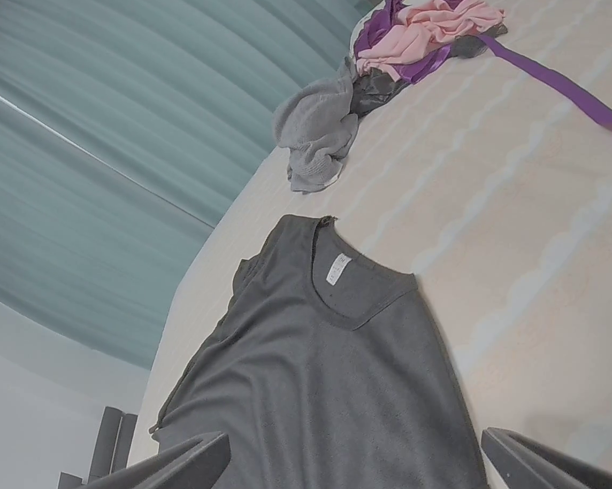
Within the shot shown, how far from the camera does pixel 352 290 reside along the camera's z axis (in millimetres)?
243

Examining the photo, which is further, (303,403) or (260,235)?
(260,235)

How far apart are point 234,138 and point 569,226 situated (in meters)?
1.714

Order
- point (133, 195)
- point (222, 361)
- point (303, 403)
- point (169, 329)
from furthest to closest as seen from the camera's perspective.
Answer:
1. point (133, 195)
2. point (169, 329)
3. point (222, 361)
4. point (303, 403)

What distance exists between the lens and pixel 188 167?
165.8cm

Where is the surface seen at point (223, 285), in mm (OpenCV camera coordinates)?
(-196, 91, 646)

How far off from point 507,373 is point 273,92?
1.715 m

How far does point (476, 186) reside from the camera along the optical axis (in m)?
0.192

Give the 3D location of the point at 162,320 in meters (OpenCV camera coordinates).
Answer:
(-1.242, 0.602, 2.214)

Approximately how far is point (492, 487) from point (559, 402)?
51mm

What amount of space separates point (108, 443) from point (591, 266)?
2.739m

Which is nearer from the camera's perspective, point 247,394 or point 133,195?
point 247,394

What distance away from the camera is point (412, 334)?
0.540 feet

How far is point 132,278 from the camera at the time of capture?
1979 millimetres

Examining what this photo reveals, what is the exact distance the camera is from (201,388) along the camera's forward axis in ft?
1.343

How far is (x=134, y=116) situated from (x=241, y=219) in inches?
45.53

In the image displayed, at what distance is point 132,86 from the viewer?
1378mm

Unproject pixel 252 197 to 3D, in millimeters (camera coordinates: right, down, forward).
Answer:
(-193, -170, 1011)

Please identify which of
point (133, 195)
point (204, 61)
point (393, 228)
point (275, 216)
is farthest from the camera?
point (133, 195)

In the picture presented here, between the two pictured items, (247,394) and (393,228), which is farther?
(247,394)

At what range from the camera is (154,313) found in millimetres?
2171

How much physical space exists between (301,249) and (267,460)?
0.792ft

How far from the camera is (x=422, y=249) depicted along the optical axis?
0.671 feet
